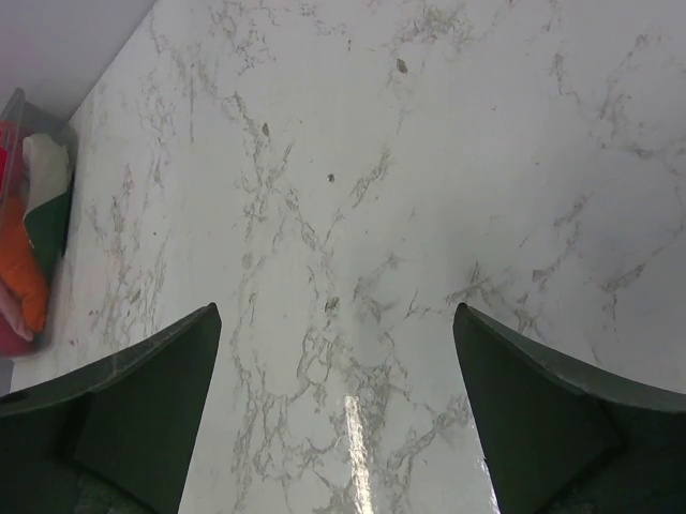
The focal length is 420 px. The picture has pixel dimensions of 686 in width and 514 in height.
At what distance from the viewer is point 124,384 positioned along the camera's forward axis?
0.280 feet

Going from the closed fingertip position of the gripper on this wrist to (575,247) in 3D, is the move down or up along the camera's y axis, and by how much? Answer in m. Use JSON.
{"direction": "up", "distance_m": 0.025}

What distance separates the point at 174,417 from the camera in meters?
0.109

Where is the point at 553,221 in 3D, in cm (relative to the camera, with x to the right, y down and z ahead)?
(9.2, -1.6, 18.0)

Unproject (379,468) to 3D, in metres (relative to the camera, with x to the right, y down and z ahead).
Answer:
(0.020, 0.109, 0.215)

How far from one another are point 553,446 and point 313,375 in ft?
0.616

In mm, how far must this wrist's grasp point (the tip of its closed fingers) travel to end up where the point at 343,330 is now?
101

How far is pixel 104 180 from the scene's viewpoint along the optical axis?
1.864 ft

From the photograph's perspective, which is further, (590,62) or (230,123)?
(230,123)

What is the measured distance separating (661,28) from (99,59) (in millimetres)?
718

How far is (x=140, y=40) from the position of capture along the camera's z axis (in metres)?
0.569

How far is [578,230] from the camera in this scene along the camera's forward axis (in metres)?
0.173

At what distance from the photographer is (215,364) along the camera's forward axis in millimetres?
325

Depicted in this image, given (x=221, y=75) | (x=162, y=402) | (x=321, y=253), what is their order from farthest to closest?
1. (x=221, y=75)
2. (x=321, y=253)
3. (x=162, y=402)

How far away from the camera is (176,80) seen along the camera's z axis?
46.7cm

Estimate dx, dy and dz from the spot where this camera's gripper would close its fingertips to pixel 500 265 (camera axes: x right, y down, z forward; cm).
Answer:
(7.5, -1.7, 4.3)

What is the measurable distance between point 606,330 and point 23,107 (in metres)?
0.852

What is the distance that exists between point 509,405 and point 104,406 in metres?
0.090

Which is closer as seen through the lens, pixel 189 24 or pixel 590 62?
pixel 590 62

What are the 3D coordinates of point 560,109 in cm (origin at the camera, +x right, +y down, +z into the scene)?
(9.8, -6.7, 18.6)

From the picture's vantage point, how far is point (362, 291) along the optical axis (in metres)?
0.242

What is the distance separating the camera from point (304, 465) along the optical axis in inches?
9.81

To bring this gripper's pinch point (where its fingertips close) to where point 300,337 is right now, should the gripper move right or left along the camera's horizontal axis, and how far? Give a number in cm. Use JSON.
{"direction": "left", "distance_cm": 2.4}

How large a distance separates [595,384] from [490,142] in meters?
0.153

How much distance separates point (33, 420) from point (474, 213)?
0.615 ft

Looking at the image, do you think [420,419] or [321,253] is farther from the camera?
[321,253]

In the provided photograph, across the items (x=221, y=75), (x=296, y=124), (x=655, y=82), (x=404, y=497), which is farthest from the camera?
(x=221, y=75)
